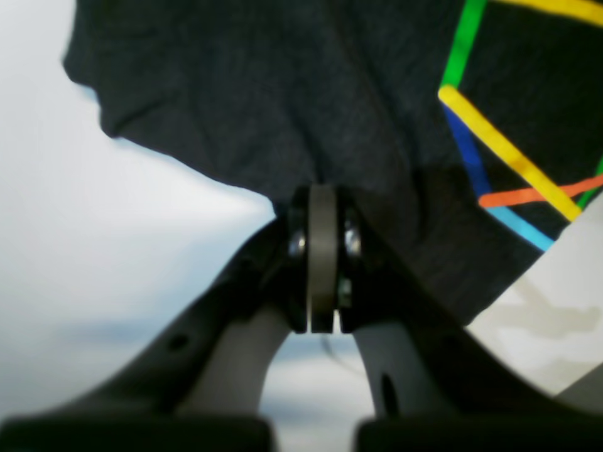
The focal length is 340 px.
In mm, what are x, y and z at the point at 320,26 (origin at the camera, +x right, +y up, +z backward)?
(8, 86, -147)

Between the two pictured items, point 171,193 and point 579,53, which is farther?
point 171,193

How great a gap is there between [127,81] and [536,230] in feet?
0.718

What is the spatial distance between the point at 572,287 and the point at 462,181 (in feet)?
0.271

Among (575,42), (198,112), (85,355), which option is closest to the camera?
(575,42)

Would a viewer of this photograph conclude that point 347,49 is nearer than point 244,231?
Yes

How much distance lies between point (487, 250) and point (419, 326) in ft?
0.411

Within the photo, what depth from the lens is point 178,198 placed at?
0.204m

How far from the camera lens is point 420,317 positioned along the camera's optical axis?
0.224ft

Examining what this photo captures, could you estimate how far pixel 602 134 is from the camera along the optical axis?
0.457ft

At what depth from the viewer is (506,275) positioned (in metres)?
0.173

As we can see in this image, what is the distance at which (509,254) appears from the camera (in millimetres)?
169

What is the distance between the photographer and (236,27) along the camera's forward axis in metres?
0.158

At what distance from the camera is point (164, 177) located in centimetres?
20.1

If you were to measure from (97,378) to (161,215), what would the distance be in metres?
0.166

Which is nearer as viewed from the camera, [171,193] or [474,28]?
[474,28]

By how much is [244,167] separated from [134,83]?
0.229ft

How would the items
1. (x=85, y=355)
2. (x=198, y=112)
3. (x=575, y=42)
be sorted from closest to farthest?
(x=575, y=42)
(x=198, y=112)
(x=85, y=355)

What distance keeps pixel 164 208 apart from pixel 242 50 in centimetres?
10.2

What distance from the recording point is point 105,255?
234mm

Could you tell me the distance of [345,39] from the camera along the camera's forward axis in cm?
14.8

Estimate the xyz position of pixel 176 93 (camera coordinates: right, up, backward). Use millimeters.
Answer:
(-63, 67, -177)

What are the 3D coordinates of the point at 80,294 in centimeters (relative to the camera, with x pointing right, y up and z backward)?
(-15.8, -4.9, -25.1)
